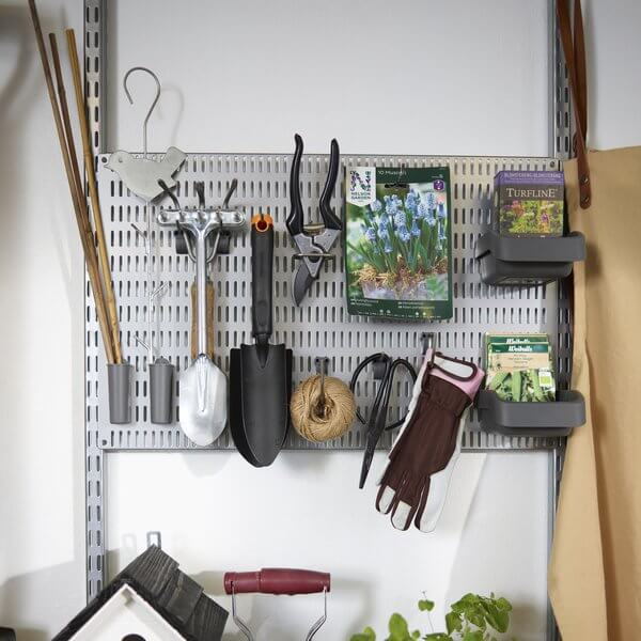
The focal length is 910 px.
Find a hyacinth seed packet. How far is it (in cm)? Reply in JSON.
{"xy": [399, 243], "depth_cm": 117.2}
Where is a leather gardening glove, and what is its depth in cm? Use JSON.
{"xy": [427, 439], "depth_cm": 114.9}
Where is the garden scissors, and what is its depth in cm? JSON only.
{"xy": [313, 232], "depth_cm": 116.9}
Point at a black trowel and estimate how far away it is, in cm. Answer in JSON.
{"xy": [260, 365], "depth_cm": 115.5}
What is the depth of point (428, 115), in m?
1.23
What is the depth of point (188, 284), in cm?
119.6
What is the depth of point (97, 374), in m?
1.19
